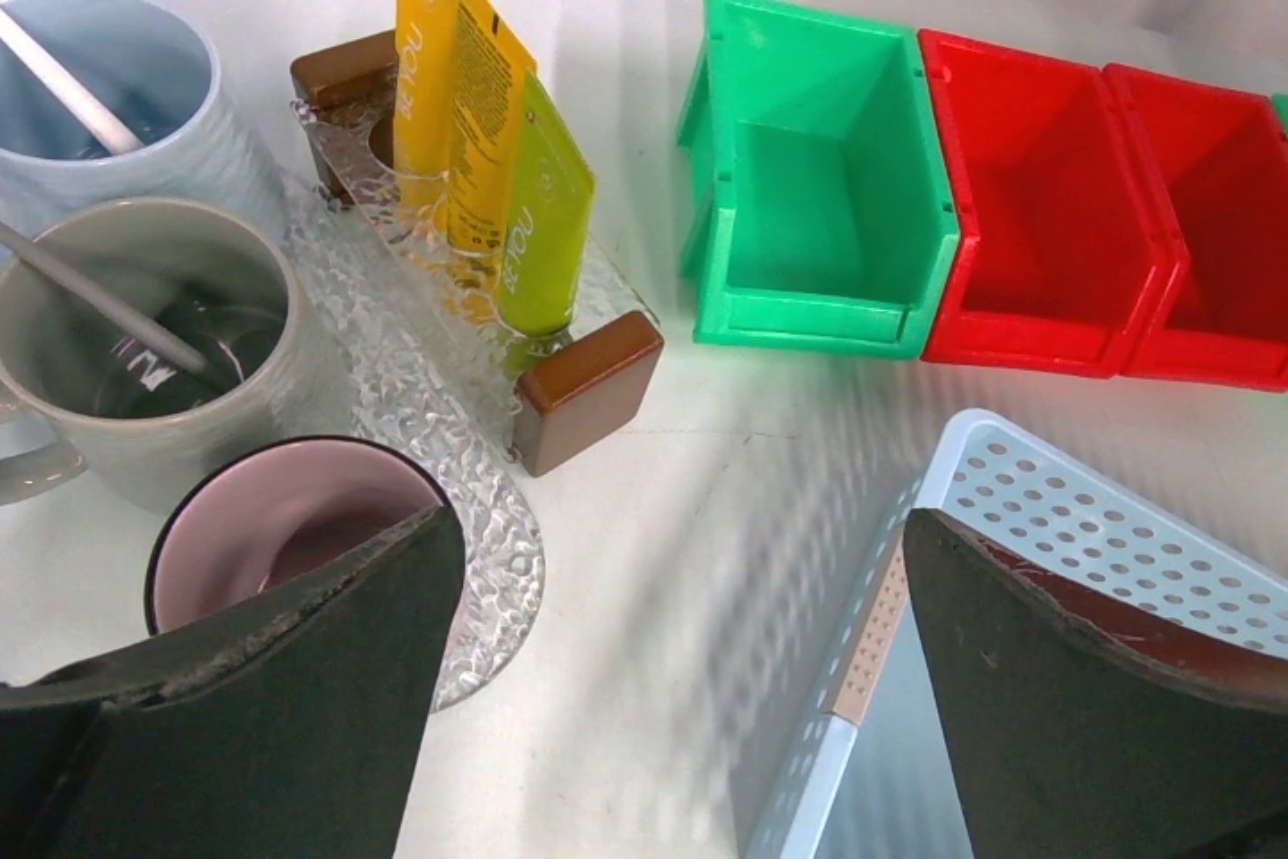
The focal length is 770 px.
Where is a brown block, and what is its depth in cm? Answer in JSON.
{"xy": [580, 392], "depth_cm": 29.2}
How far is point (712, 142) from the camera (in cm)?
35.9
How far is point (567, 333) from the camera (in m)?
0.311
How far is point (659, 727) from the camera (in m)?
0.324
